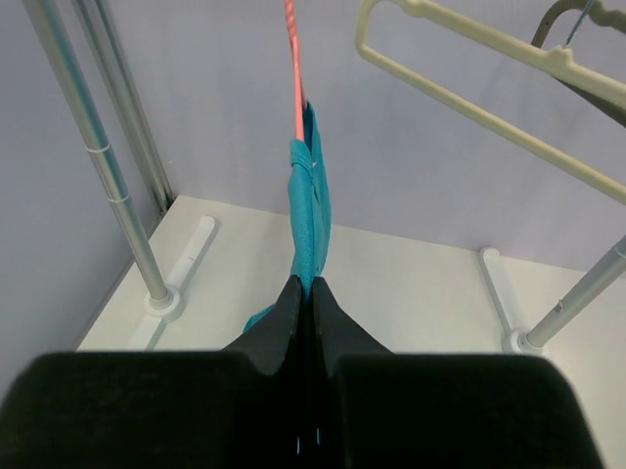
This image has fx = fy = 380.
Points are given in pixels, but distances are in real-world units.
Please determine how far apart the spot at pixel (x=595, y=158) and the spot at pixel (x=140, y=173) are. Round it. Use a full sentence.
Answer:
The direct distance between the spot at pixel (x=595, y=158) and the spot at pixel (x=140, y=173) works out to 73 centimeters.
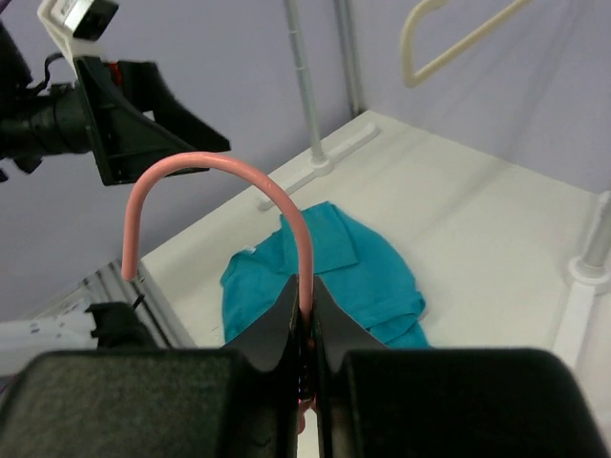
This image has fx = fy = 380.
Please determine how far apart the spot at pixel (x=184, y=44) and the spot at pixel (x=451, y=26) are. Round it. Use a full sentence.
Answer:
The direct distance between the spot at pixel (x=184, y=44) and the spot at pixel (x=451, y=26) works out to 51 centimeters.
